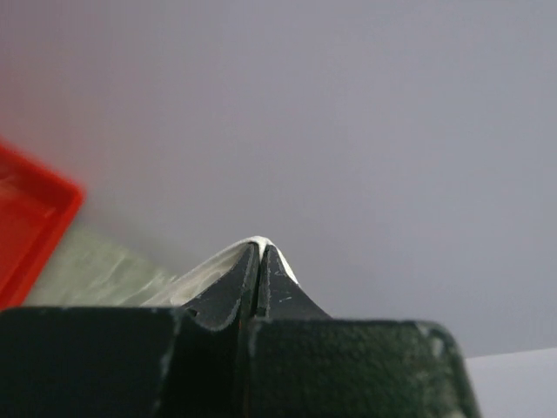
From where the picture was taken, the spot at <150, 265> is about 0.62 metres away.
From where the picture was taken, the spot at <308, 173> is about 0.43 metres away.
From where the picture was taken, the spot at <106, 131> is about 0.40 metres away.
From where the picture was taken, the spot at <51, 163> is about 0.45 metres away.
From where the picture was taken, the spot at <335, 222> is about 0.49 metres away.
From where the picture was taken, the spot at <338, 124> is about 0.37 metres away.
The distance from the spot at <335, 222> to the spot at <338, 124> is 0.17 metres.
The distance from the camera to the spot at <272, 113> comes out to 0.37 metres.
